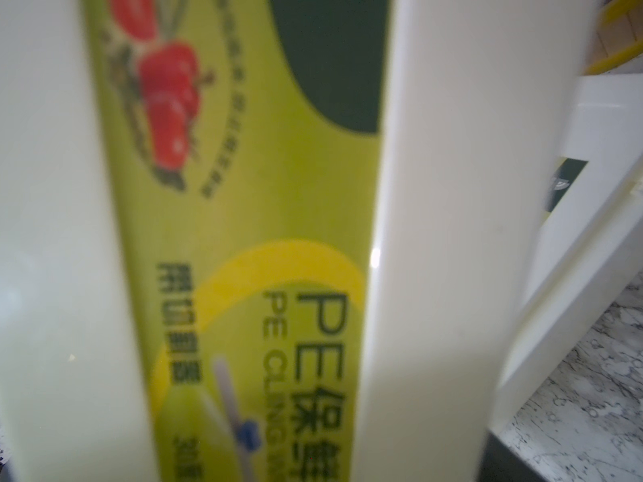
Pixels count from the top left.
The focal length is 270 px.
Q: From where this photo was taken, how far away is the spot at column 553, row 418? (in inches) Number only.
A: 10.0
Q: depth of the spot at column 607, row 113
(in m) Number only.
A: 0.216
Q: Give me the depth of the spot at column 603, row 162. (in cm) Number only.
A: 20.8
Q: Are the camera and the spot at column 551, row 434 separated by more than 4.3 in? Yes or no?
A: yes
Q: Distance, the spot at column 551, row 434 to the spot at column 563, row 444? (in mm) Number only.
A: 8
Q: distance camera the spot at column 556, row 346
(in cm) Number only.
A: 23.7
